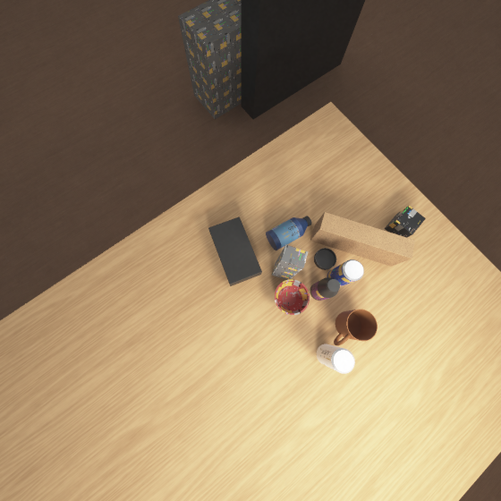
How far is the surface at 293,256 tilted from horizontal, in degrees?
~0 deg
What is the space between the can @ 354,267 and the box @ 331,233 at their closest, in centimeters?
~6.0 centimeters
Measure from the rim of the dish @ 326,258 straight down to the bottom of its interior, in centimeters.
~1.4 centimeters
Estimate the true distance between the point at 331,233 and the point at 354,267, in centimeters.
~11.1 centimeters
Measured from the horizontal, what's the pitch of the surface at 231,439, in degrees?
~0 deg
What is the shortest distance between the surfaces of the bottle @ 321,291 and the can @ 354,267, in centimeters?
~1.1 centimeters
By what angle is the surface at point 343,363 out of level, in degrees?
~0 deg
